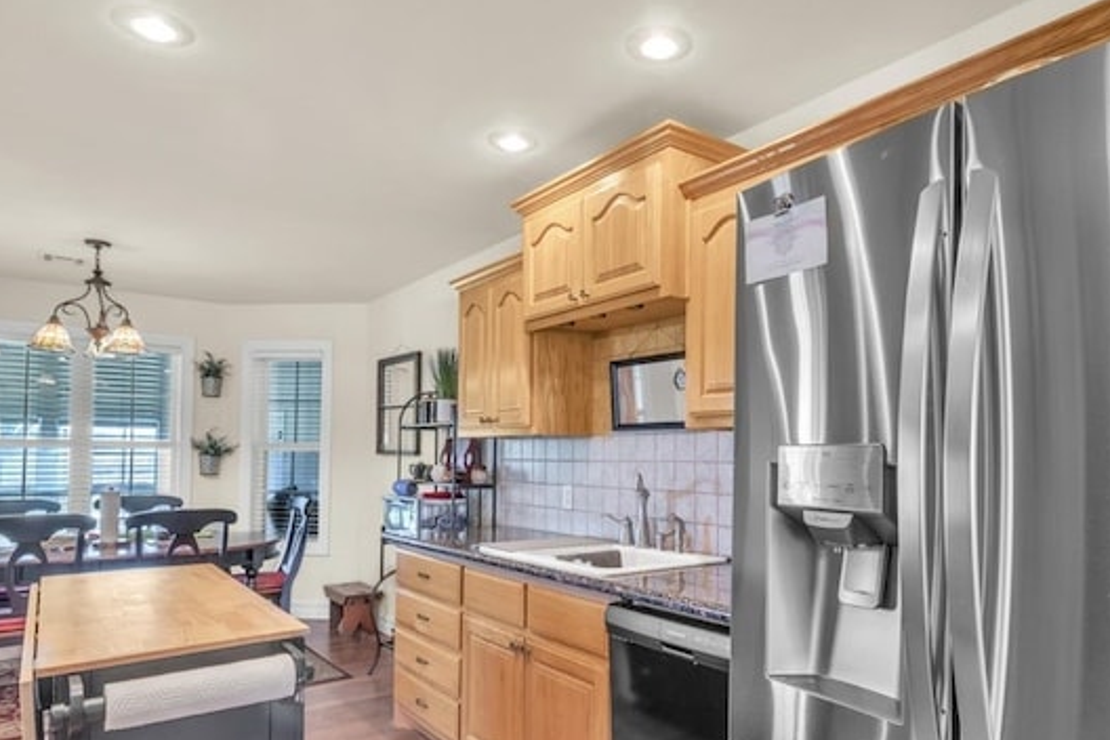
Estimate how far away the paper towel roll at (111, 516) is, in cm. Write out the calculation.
Endpoints: (110, 487), (109, 545)
Real size ≈ 31.7 cm
Apparent size = √((110 - 109)² + (545 - 487)²) = 58 px
Focal length ≈ 730 px
Depth = focal length × real size / apparent size = 730 × 31.7 / 58 = 399.0 cm
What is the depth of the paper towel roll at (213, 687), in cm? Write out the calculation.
Endpoints: (104, 709), (297, 674)
Real size ≈ 40.0 cm
Apparent size = √((297 - 104)² + (709 - 674)²) = 196 px
Depth = focal length × real size / apparent size = 730 × 40.0 / 196 = 149.0 cm
